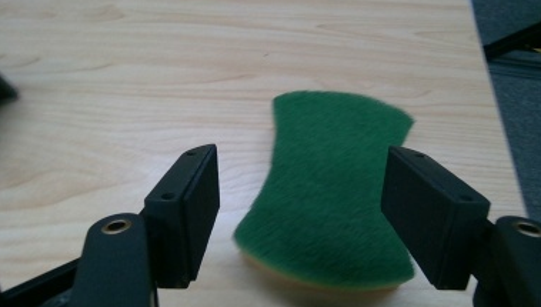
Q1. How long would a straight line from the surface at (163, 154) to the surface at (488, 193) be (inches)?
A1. 7.4 inches

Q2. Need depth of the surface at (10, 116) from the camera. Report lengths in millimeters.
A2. 220 millimeters

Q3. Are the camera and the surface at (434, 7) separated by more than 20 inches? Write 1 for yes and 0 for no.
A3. 0

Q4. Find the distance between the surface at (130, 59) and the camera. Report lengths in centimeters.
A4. 24.5 centimeters

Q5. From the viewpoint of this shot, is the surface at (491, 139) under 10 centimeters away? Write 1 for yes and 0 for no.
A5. 0

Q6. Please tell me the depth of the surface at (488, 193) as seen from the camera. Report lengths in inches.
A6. 6.5 inches

